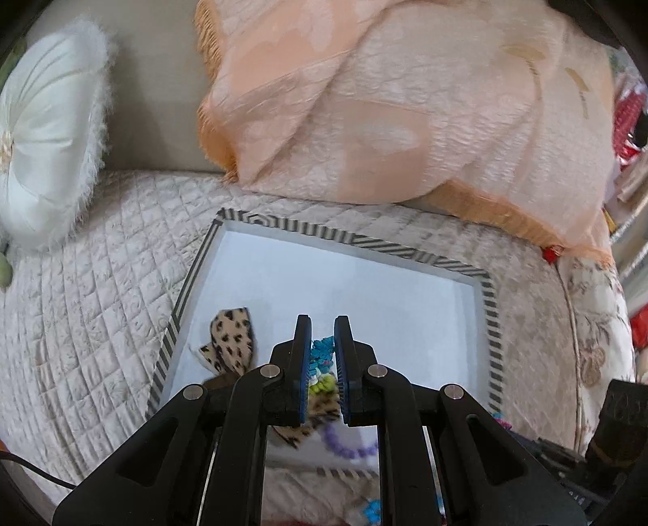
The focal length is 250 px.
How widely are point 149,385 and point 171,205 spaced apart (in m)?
0.232

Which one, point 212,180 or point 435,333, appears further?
point 212,180

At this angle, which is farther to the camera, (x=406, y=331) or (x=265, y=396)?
(x=406, y=331)

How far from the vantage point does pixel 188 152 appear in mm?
319

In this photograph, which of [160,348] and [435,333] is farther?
[435,333]

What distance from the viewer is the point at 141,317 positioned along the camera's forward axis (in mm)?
211

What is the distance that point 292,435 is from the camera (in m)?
0.162

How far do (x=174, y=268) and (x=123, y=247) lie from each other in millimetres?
94

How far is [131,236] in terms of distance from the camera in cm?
25.6

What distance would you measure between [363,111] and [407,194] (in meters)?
0.119

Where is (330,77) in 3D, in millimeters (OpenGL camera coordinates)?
(10, 190, -201)

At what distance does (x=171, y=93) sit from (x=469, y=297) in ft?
1.597

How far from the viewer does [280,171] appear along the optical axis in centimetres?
30.1

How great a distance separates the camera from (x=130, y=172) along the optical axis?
327 millimetres

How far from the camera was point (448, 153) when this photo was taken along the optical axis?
23.7cm

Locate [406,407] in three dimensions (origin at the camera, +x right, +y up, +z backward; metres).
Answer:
(0.025, -0.041, -0.060)

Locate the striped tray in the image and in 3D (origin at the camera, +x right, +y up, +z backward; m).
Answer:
(492, 324), at (0.198, -0.068, -0.233)

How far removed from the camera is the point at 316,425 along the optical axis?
18.5cm
